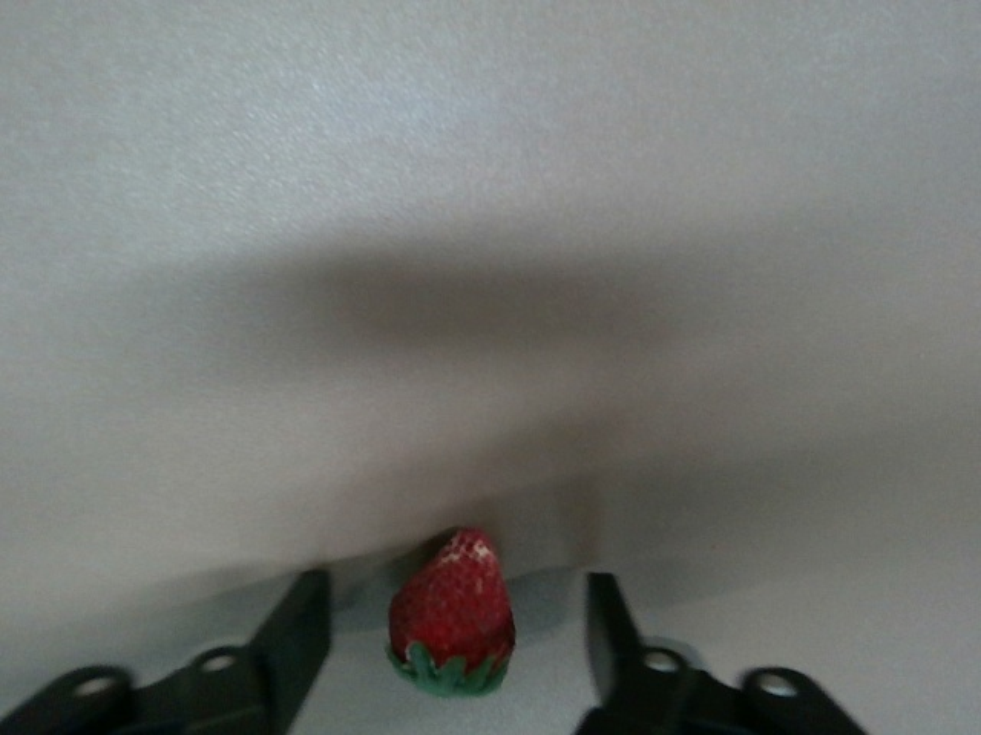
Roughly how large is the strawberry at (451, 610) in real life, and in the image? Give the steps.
True size ≈ 3.3 cm
Endpoints: (451, 539), (451, 694)
Apparent size = 694 − 539 = 155 px
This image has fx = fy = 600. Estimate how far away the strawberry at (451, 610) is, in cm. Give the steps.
Distance from the camera = focal length × true size / apparent size = 600 × 3.3 / 155 = 12.8 cm
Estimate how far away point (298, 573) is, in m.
0.147
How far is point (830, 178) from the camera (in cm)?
13.6
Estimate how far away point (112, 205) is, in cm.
12.1
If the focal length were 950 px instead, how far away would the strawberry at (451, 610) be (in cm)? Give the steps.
Distance from the camera = focal length × true size / apparent size = 950 × 3.3 / 155 = 20.2 cm
